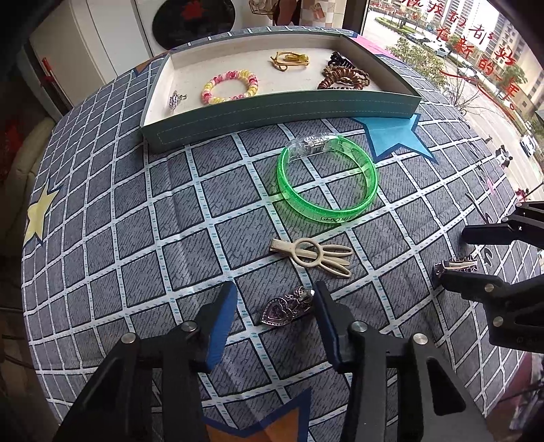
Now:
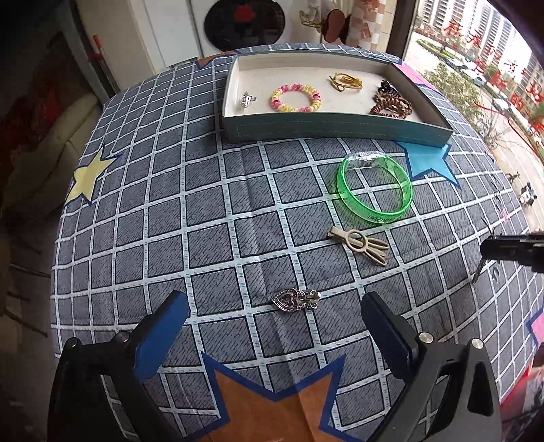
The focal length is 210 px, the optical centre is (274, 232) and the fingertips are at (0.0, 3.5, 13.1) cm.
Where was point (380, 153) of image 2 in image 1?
[333, 134]
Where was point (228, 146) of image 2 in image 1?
[155, 157]
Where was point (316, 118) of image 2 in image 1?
[249, 104]
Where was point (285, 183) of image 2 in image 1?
[215, 192]
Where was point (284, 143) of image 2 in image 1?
[214, 142]
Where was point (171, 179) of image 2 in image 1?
[103, 207]
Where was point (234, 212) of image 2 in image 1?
[161, 237]
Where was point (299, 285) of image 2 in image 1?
[242, 316]
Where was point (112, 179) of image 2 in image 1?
[56, 214]
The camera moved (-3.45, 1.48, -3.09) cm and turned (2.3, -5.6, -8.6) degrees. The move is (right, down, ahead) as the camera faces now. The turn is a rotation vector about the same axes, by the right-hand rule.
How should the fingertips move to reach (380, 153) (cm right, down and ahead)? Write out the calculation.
Same point in image 1: (333, 134)
Lens distortion: too large to triangulate
Estimated depth ≈ 17.9 cm
Right of the camera ≈ 10.6 cm
Down from the camera ≈ -7.8 cm
Offset = (right, down, depth) - fingertips = (10.6, -7.8, 17.9) - (0.0, 3.5, 13.1) = (10.6, -11.3, 4.8) cm
Between the fingers? no
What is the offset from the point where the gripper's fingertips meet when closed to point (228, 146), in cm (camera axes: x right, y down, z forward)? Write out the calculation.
Same point in image 1: (155, 157)
Lens distortion: too large to triangulate
Estimated depth ≈ 20.7 cm
Right of the camera ≈ -4.8 cm
Down from the camera ≈ -9.2 cm
Offset = (right, down, depth) - fingertips = (-4.8, -9.2, 20.7) - (0.0, 3.5, 13.1) = (-4.8, -12.7, 7.6) cm
Between the fingers? no
